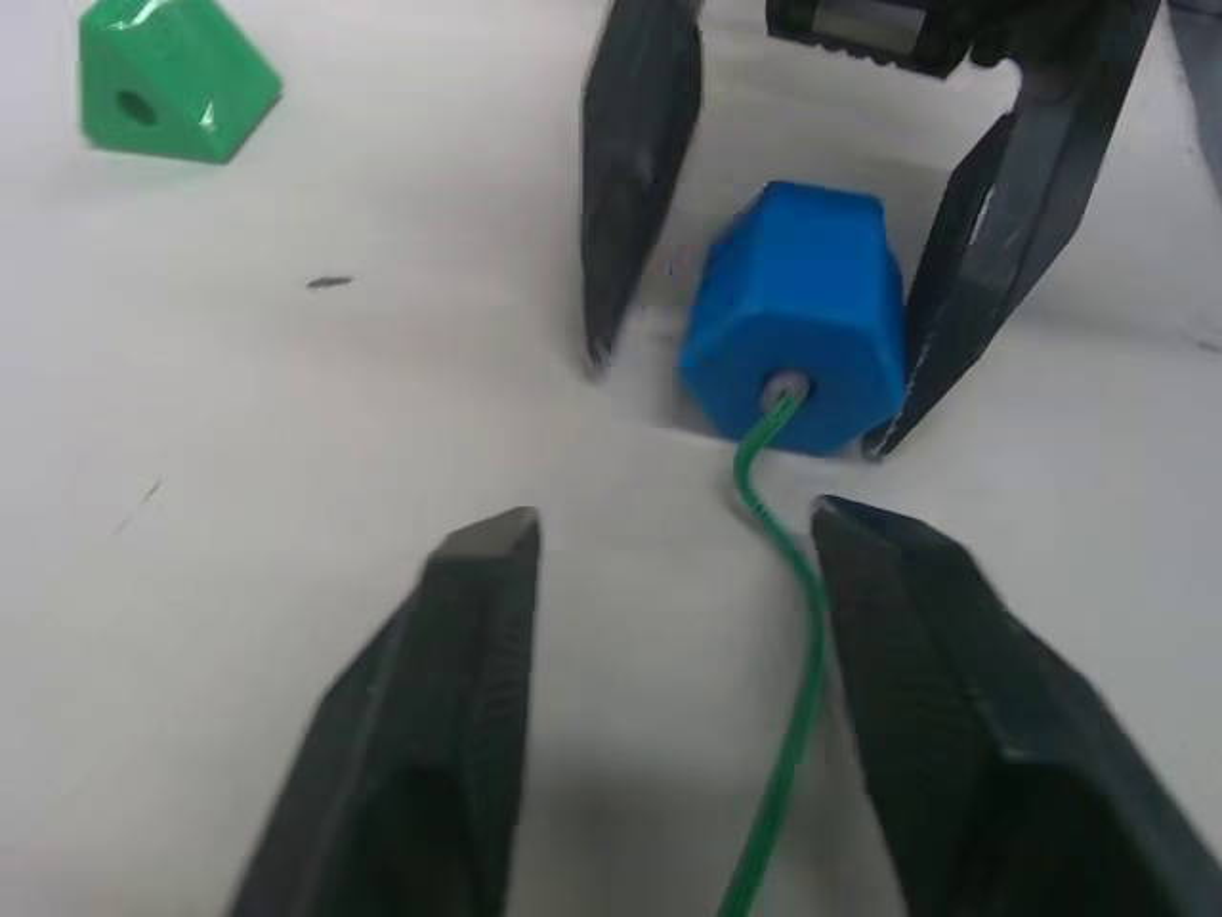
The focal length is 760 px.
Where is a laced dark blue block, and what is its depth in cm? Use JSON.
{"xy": [791, 318], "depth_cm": 9.9}
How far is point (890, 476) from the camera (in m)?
0.113
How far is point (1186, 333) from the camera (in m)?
0.123
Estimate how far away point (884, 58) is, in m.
0.122
